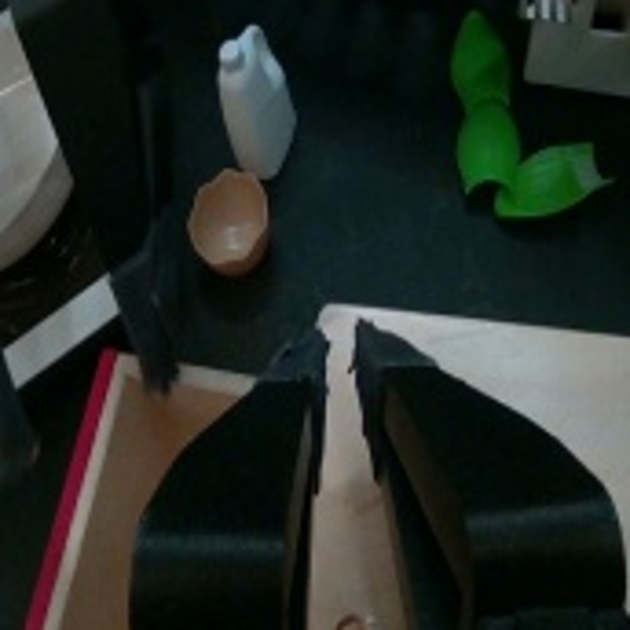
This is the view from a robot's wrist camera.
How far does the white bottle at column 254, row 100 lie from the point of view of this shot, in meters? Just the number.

0.285

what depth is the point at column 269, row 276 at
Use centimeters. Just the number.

30.1

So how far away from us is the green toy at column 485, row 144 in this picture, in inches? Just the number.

11.2

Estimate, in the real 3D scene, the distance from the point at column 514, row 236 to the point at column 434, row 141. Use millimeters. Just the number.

60

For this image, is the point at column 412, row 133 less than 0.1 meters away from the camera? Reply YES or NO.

NO

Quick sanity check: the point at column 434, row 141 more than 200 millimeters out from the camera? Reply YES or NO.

YES

